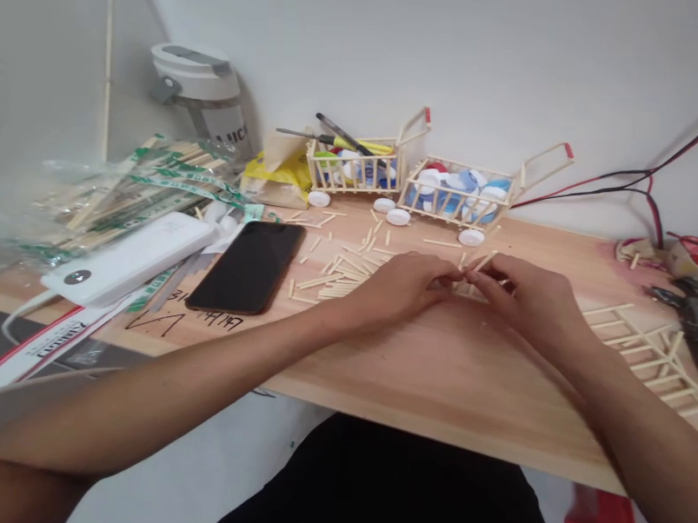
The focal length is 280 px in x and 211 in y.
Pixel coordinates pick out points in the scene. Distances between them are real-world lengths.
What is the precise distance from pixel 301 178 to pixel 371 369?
0.346m

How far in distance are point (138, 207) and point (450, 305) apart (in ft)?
1.242

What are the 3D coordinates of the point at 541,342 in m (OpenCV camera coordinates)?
(0.155, 0.087, 0.206)

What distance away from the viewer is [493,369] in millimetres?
246

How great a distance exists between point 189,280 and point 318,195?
0.694 ft

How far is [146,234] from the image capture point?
0.322 metres

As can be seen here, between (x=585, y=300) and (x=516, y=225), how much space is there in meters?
0.170

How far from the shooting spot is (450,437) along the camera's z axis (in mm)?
213

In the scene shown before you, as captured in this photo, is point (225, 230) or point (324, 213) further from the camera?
point (324, 213)

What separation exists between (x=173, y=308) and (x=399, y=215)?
0.290 meters

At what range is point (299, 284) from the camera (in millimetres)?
317

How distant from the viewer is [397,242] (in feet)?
1.198

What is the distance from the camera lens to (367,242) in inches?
14.29

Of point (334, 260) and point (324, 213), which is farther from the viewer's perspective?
point (324, 213)

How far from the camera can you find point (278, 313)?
294 mm

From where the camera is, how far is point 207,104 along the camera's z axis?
1.315ft

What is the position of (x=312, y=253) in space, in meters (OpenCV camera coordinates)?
(-0.043, -0.013, 0.352)

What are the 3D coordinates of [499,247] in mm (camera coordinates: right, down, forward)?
(214, -27, 368)

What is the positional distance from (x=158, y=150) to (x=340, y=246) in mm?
261

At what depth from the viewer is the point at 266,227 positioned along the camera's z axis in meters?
0.376
